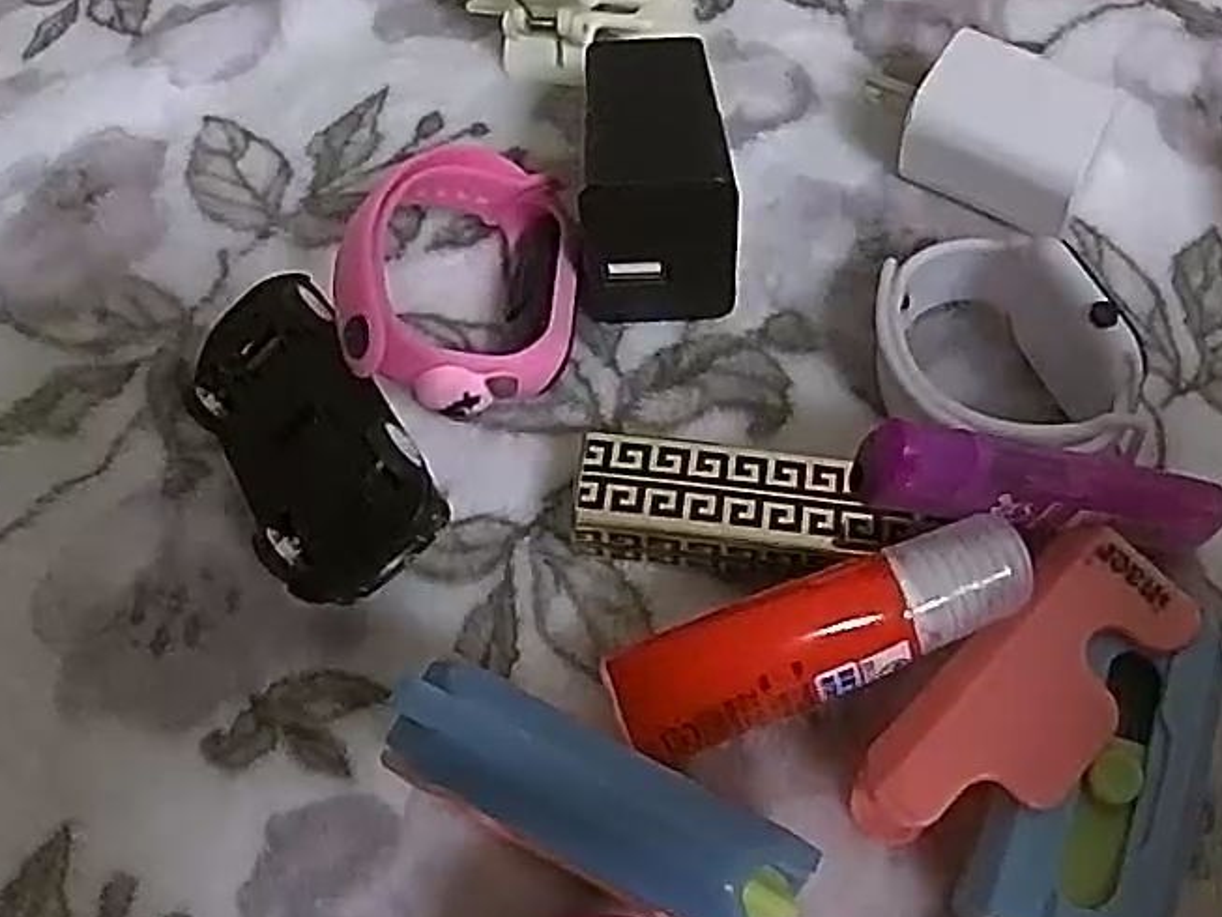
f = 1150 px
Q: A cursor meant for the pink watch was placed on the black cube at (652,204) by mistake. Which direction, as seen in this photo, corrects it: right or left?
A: left
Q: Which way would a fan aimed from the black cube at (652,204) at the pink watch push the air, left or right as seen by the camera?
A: left
